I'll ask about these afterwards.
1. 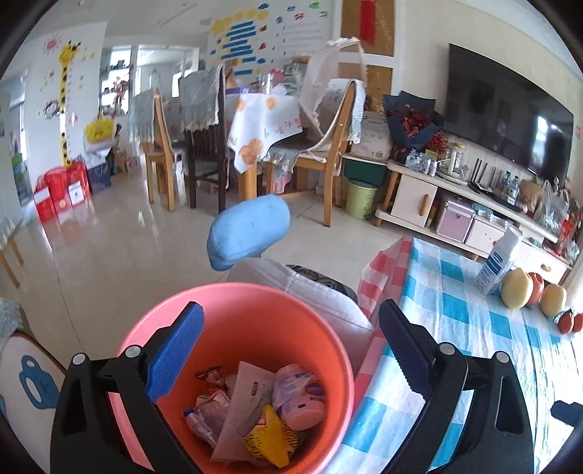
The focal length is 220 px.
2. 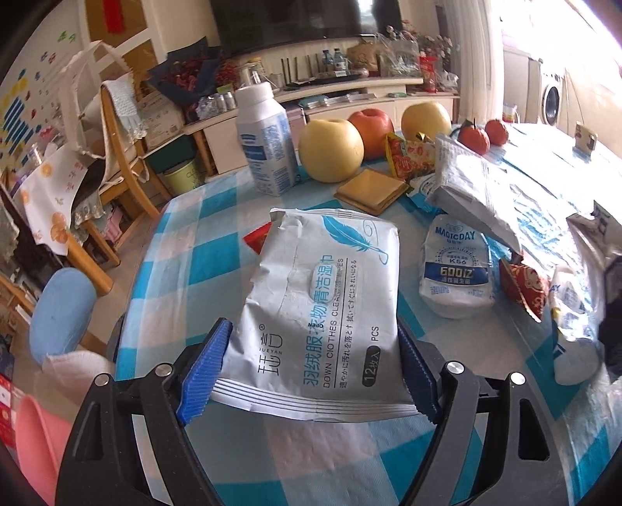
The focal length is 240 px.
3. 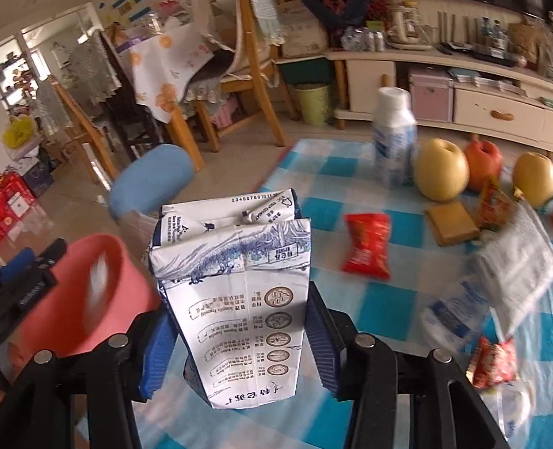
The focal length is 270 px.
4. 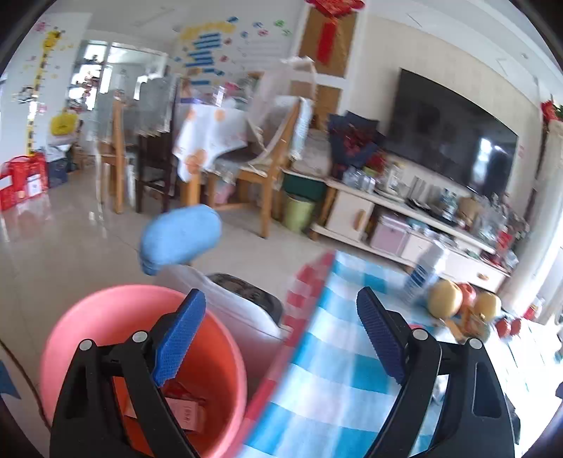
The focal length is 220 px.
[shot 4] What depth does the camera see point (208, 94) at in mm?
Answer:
1027
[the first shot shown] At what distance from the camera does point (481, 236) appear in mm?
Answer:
1049
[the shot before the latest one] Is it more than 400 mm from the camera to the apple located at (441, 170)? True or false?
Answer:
False
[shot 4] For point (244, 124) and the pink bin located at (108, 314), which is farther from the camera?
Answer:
point (244, 124)
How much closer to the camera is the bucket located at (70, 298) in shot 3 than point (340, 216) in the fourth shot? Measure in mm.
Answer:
1050
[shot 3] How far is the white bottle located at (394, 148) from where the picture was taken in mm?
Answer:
316
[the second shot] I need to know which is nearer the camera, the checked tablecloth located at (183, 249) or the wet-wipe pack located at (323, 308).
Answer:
wet-wipe pack
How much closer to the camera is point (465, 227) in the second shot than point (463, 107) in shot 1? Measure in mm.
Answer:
802
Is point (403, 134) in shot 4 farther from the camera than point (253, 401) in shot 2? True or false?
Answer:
True
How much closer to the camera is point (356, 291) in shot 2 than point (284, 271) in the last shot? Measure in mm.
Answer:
1049
